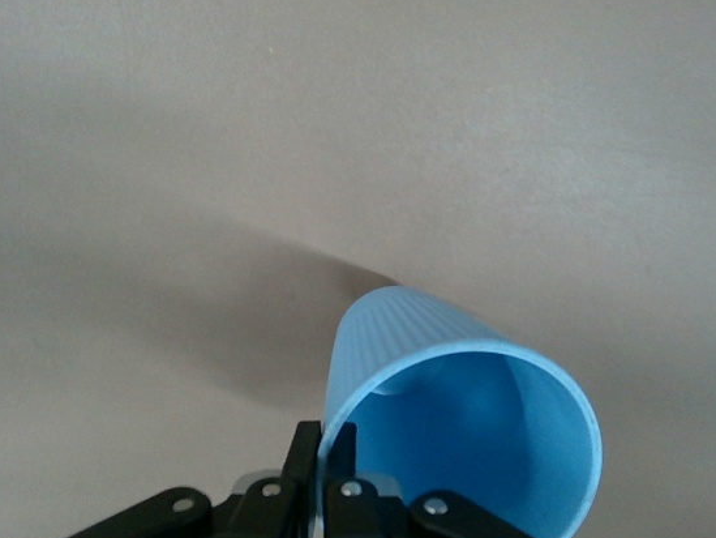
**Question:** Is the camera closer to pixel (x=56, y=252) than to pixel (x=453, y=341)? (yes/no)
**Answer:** no

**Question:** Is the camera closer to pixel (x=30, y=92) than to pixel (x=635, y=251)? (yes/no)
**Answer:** yes

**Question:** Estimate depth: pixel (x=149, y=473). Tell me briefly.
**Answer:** The camera is separated from pixel (x=149, y=473) by 25.9 centimeters.

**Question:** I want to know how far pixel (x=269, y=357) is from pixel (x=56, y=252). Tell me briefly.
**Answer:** Measured point to point, pixel (x=269, y=357) and pixel (x=56, y=252) are 10.9 centimeters apart.

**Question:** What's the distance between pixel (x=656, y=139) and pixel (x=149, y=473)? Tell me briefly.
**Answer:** The distance from pixel (x=656, y=139) to pixel (x=149, y=473) is 30.5 centimeters.

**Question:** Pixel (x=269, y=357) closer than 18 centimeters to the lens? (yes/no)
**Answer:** no

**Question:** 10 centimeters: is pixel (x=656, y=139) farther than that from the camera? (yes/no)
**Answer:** yes

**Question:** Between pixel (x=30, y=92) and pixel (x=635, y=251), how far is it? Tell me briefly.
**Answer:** A string stretched from pixel (x=635, y=251) to pixel (x=30, y=92) would measure 29.2 centimeters.

